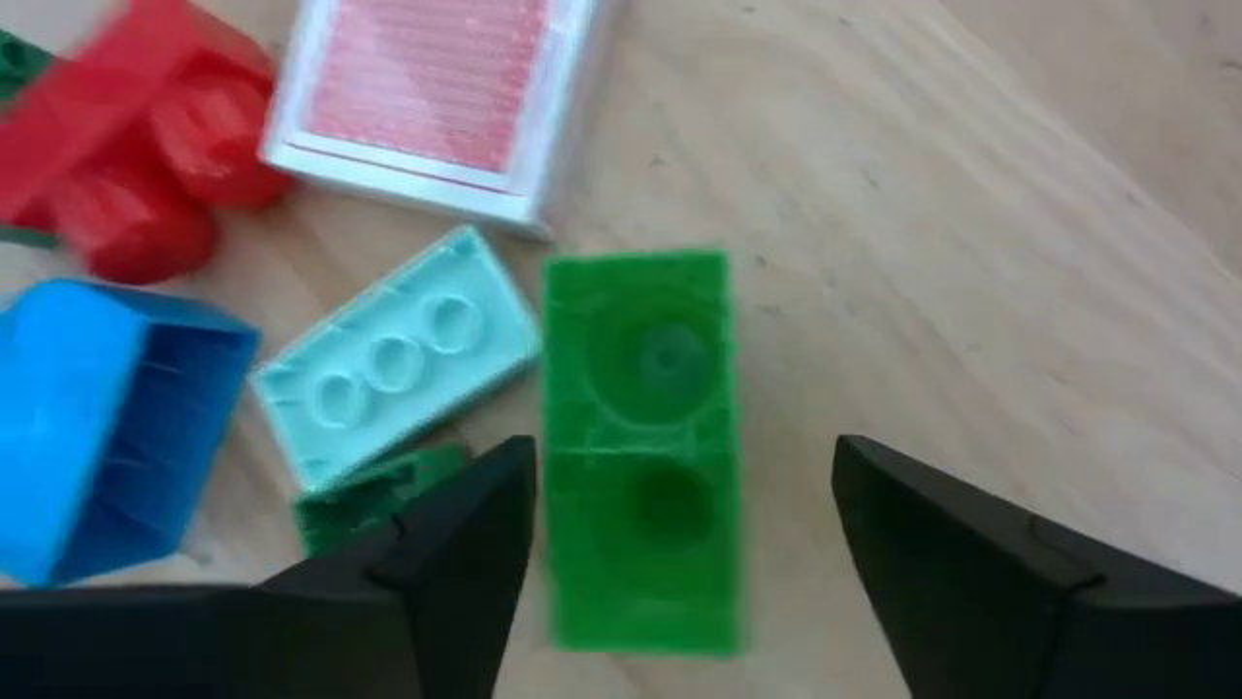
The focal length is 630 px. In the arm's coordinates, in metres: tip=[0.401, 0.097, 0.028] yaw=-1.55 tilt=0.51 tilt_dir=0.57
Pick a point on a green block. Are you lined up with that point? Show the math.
Green block: pixel (641, 408)
Spot straight below the gripper: (684, 460)
Gap right in the image ≈ -0.005 m
Gap up in the image ≈ 0.009 m
Image right, in the arm's axes = (cos(yaw), sin(yaw)) = (cos(-1.55), sin(-1.55)) = (0.021, -1.000)
Image up, in the arm's axes = (-sin(yaw), cos(yaw)) = (1.000, 0.021)
Move = gap right × image right + gap up × image up = -0.005 × (0.021, -1.000) + 0.009 × (1.000, 0.021) = (0.009, 0.005) m
Goal = tip + move = (0.401, 0.097) + (0.009, 0.005) = (0.410, 0.102) m
Distance to move = √(0.009² + 0.005²) = 0.010 m
Lined up (within 0.02 m)? 0.010 < 0.02, so yes
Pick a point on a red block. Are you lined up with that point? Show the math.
Red block: pixel (130, 129)
Spot straight below the gripper: (684, 460)
Gap right in the image ≈ -0.120 m
Gap up in the image ≈ 0.070 m
Image right, in the arm's axes = (cos(yaw), sin(yaw)) = (cos(-1.55), sin(-1.55)) = (0.021, -1.000)
Image up, in the arm's axes = (-sin(yaw), cos(yaw)) = (1.000, 0.021)
Move = gap right × image right + gap up × image up = -0.120 × (0.021, -1.000) + 0.070 × (1.000, 0.021) = (0.067, 0.121) m
Goal = tip + move = (0.401, 0.097) + (0.067, 0.121) = (0.468, 0.218) m
Distance to move = √(0.067² + 0.121²) = 0.138 m
Lined up (within 0.02 m)? 0.138 ≥ 0.02, so no
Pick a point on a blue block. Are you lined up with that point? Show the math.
Blue block: pixel (123, 360)
Spot straight below the gripper: (684, 460)
Gap right in the image ≈ -0.115 m
Gap up in the image ≈ 0.018 m
Image right, in the arm's axes = (cos(yaw), sin(yaw)) = (cos(-1.55), sin(-1.55)) = (0.021, -1.000)
Image up, in the arm's axes = (-sin(yaw), cos(yaw)) = (1.000, 0.021)
Move = gap right × image right + gap up × image up = -0.115 × (0.021, -1.000) + 0.018 × (1.000, 0.021) = (0.016, 0.115) m
Goal = tip + move = (0.401, 0.097) + (0.016, 0.115) = (0.417, 0.212) m
Distance to move = √(0.016² + 0.115²) = 0.116 m
Lined up (within 0.02 m)? 0.116 ≥ 0.02, so no
